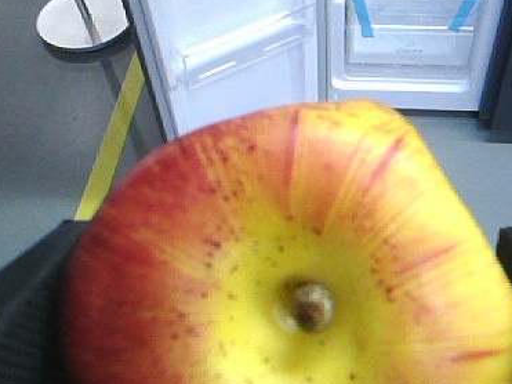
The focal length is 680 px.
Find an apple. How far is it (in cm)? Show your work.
Pixel: (289, 289)
Opposite edges: (66, 278), (505, 278)
Apparent size = 505 - 66 = 439 px
Real size ≈ 6.3 cm
Distance from the camera = focal length · real size / apparent size = 680 · 6.3 / 439 = 9.8 cm
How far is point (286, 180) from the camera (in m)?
0.100
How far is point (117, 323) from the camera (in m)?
0.096
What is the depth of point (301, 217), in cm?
10.0
